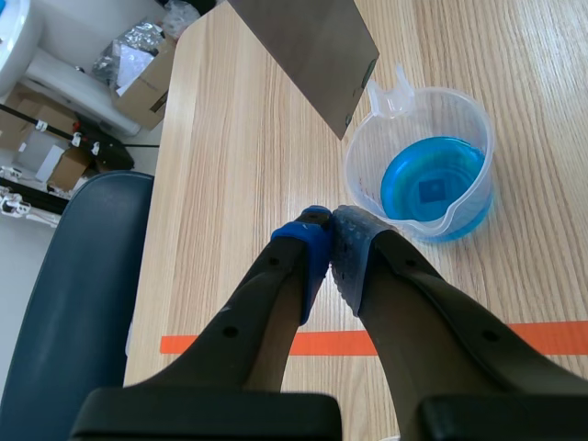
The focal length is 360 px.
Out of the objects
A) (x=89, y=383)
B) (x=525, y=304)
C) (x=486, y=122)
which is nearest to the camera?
(x=486, y=122)

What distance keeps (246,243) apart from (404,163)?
19.2cm

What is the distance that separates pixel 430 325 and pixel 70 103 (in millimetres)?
2427

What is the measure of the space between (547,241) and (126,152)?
7.018ft

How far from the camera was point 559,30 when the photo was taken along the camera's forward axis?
0.28 m

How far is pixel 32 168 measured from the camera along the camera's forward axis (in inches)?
74.58

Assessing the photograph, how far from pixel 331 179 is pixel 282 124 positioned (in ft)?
0.36

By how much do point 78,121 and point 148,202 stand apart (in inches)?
74.51

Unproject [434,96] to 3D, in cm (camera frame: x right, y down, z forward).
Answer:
(8.7, -8.4, 22.9)

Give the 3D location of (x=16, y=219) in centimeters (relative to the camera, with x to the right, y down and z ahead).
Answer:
(-119.3, -3.4, 151.7)

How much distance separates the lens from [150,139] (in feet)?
6.69

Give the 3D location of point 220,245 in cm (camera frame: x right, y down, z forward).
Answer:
(-8.8, 2.2, 41.9)

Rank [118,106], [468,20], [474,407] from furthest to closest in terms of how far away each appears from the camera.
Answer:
1. [118,106]
2. [468,20]
3. [474,407]

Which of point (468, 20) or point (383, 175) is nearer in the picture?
point (383, 175)

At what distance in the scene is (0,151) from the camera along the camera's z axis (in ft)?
6.23

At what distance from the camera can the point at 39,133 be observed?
1.93 meters

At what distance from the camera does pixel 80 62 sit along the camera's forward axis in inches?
80.14

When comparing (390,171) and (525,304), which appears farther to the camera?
(390,171)

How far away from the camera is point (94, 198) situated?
51.9cm

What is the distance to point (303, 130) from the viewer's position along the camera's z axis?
0.40m

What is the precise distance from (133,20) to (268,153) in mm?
2094

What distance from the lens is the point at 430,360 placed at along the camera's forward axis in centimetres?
7.7

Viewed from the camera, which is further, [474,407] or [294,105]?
[294,105]
